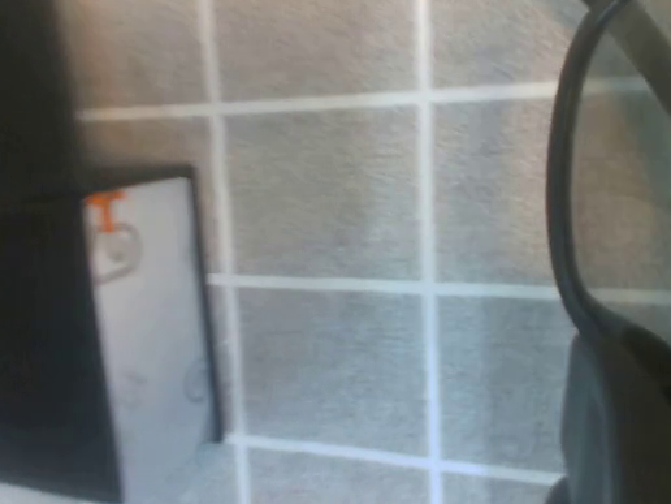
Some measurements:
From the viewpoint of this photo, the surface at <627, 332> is 15 cm away.
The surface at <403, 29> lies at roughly 16 cm from the camera.
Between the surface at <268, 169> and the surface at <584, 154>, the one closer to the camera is the surface at <584, 154>.
